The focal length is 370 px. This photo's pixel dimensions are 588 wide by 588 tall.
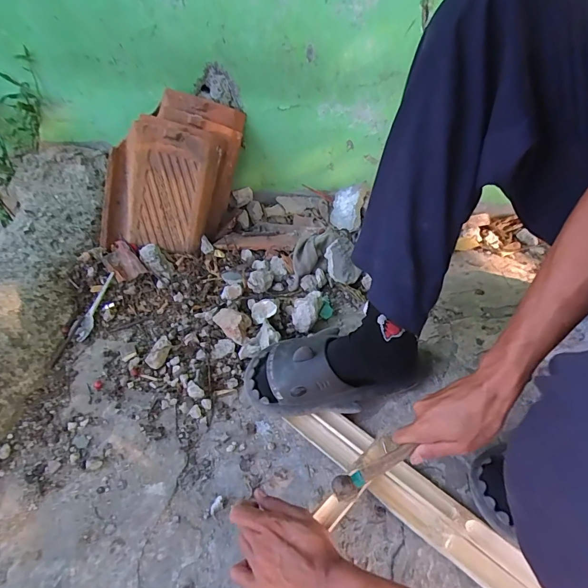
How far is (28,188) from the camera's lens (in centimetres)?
87.0

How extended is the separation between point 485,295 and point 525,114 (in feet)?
1.438

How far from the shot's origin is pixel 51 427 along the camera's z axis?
588 mm

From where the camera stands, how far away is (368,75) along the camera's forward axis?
2.365 feet

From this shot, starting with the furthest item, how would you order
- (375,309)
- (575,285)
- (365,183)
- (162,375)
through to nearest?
(365,183) > (162,375) > (375,309) > (575,285)

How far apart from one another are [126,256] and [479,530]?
76.5 cm

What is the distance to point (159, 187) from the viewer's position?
769mm

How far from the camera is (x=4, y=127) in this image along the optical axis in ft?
3.050

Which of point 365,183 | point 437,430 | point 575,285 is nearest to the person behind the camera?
point 575,285

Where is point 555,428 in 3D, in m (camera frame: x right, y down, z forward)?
(0.140, 0.072, 0.197)

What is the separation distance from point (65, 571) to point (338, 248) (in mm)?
653

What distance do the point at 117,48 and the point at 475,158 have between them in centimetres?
75.1

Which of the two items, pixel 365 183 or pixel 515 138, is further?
pixel 365 183

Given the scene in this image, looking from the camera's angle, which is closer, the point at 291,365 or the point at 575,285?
the point at 575,285

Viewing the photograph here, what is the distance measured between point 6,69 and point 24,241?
0.420 metres

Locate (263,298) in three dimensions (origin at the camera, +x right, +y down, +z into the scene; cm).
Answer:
(-6.1, 1.0, 72.6)

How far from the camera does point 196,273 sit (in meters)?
0.782

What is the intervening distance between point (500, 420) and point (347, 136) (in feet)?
2.117

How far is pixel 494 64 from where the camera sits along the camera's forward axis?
0.365 m

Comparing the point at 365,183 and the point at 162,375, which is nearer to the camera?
the point at 162,375

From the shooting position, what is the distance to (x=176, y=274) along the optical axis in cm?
77.9

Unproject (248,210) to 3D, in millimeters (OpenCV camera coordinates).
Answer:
(-115, -209, 921)

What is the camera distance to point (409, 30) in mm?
663
